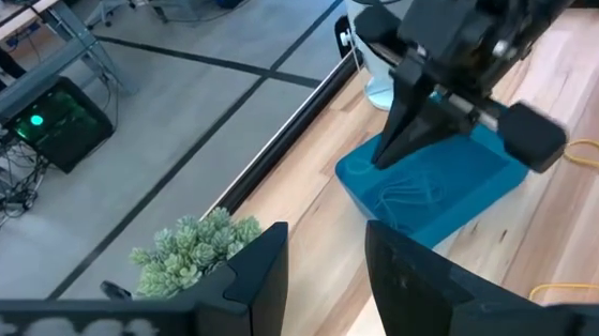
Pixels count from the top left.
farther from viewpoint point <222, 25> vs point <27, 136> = point <222, 25>
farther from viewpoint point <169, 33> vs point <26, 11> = point <169, 33>
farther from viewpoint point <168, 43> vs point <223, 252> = point <168, 43>
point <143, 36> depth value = 368cm
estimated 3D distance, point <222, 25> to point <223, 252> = 322cm
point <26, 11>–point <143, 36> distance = 151cm
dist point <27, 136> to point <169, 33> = 172cm
